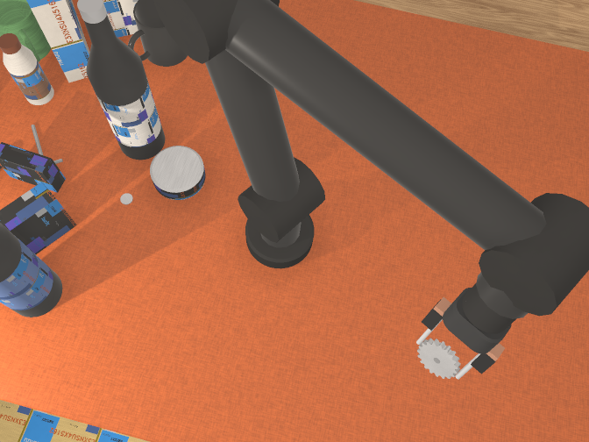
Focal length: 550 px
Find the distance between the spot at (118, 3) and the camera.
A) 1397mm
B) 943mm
B)
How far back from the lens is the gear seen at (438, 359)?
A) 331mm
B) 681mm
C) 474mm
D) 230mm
B)
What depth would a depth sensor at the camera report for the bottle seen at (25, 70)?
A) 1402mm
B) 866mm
B)
